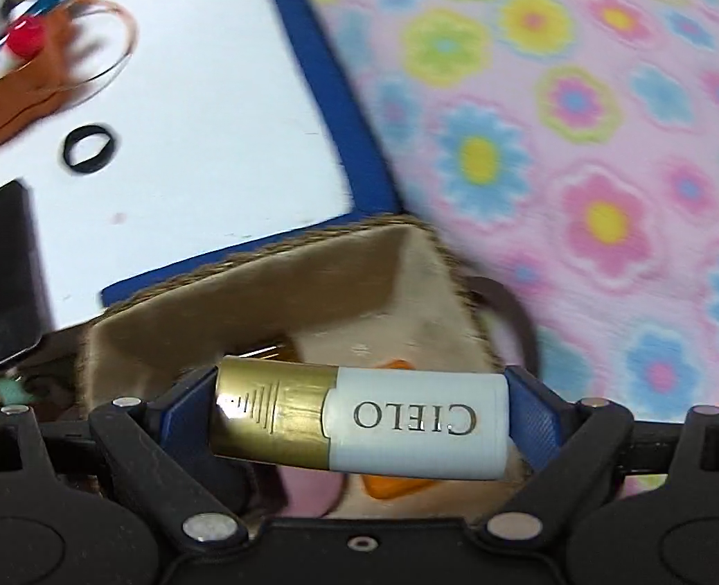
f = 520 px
Could you figure out which of the CIELO tube at pixel (361,418) and the white table at pixel (193,81) is farther away? Tell me briefly.
=> the white table
Could you figure out which of the spot at pixel (660,382) and the woven basket at pixel (193,302) is farther away? Tell me briefly.
=> the woven basket at pixel (193,302)
Could you figure out which of the spot at pixel (258,208) and the spot at pixel (682,244) is farther away? Tell me briefly.
=> the spot at pixel (258,208)
Could you figure out which of the spot at pixel (442,335) and the spot at pixel (692,272) is farther away? Tell me briefly.
=> the spot at pixel (442,335)
Could you figure out which of the spot at pixel (39,326) and the spot at pixel (697,473) is farther away? Tell me briefly.
=> the spot at pixel (39,326)
